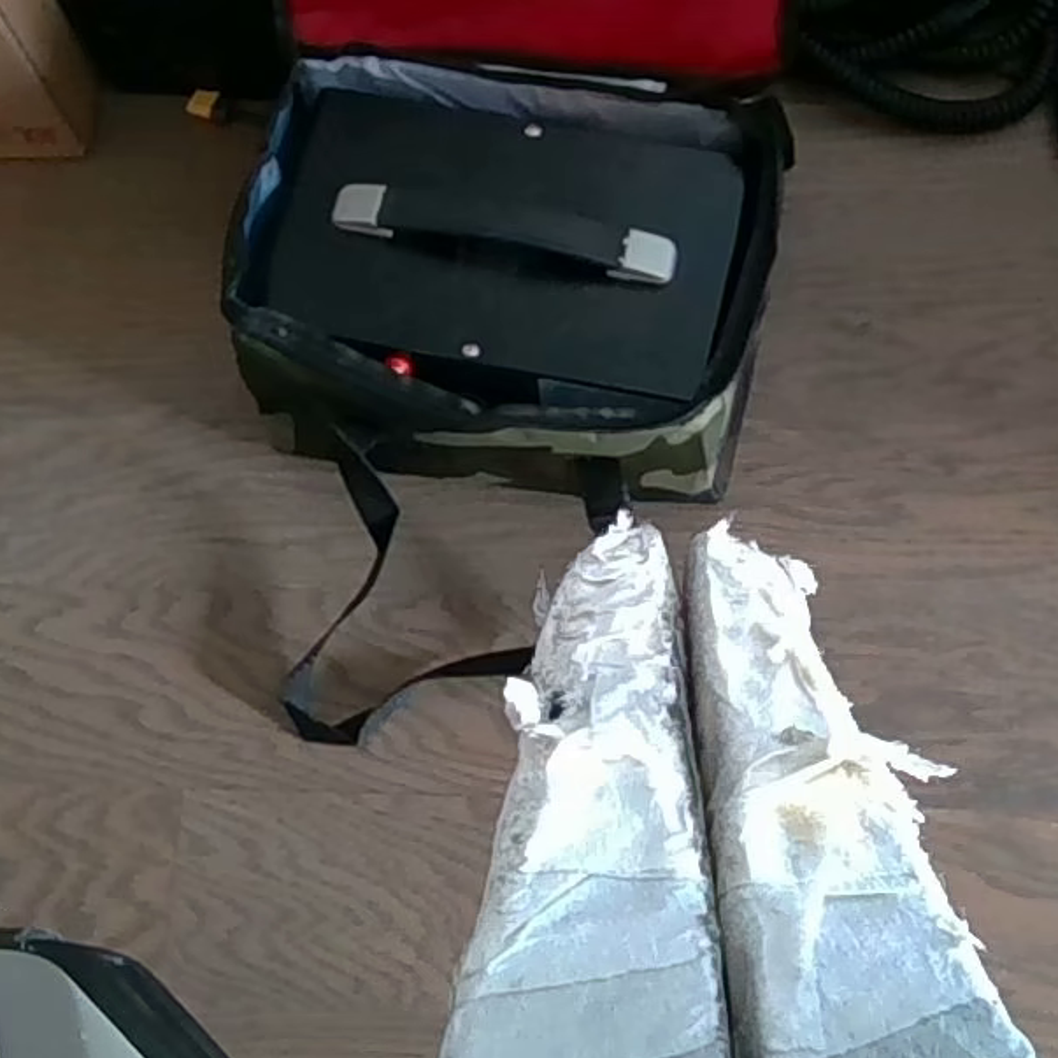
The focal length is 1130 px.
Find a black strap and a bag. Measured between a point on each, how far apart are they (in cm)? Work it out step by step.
Black strap: pixel (600, 471), depth: about 63.0 cm
Bag: pixel (499, 251), depth: about 63.8 cm
Difference across the image: about 13.9 cm
Depth difference = 63.8 - 63.0 = 0.8 cm
Distance = sqrt(difference across the image^2 + depth difference^2) = sqrt(13.9^2 + 0.8^2) = 13.9 cm
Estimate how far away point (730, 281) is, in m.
0.64
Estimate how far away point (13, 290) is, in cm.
80.6
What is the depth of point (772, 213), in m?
0.63
